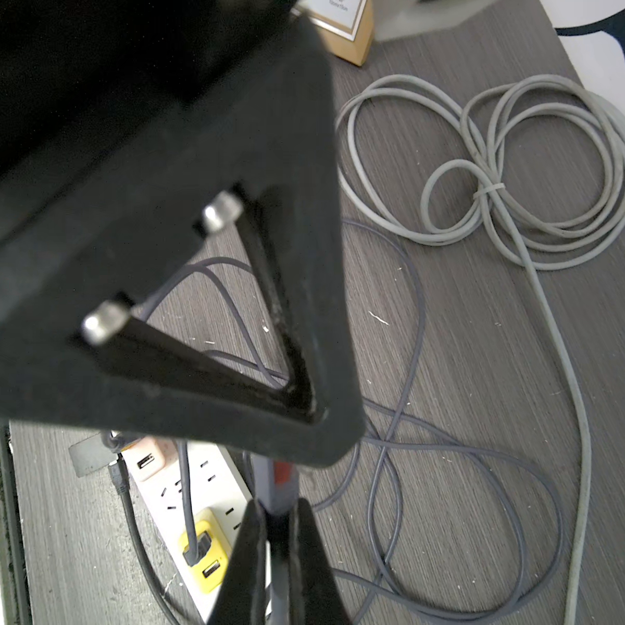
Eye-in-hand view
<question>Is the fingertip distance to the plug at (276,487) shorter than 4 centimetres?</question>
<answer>Yep</answer>
